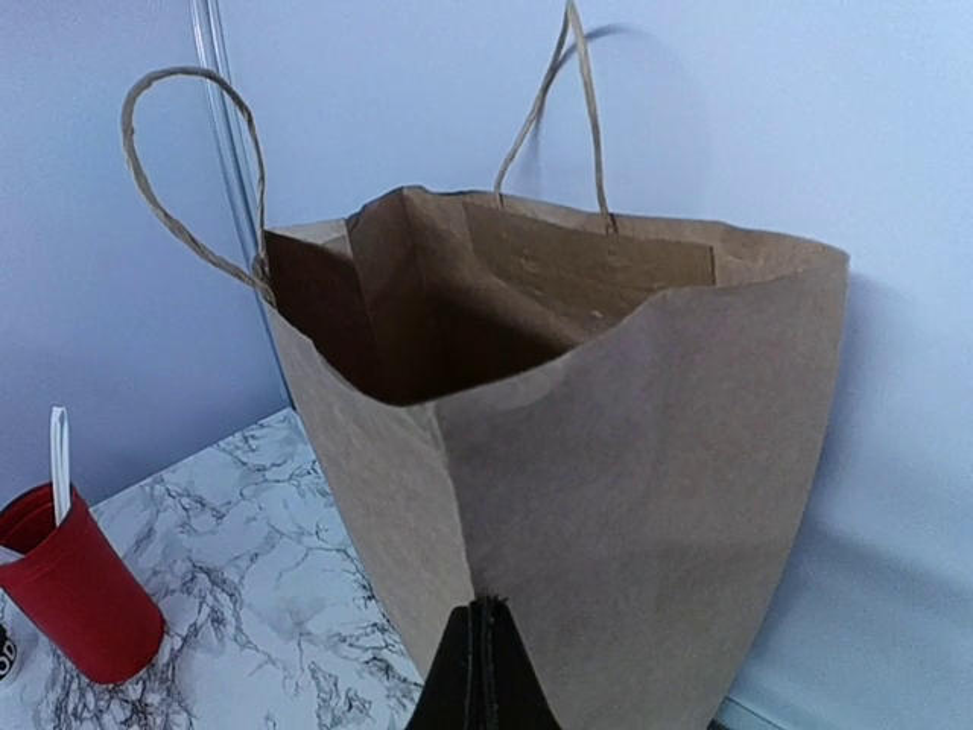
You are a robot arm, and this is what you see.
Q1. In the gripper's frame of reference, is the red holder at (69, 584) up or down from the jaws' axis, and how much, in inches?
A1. down 7.5

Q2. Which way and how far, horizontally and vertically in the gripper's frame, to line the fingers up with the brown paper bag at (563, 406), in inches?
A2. right 0.6, up 1.5

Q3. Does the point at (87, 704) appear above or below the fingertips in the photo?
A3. below

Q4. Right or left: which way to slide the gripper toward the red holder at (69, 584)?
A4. left

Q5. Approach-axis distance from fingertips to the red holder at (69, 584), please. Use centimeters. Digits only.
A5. 12.6

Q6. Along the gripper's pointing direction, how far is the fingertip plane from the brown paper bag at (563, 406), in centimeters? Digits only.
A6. 1.9

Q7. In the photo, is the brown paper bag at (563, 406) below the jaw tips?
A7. no

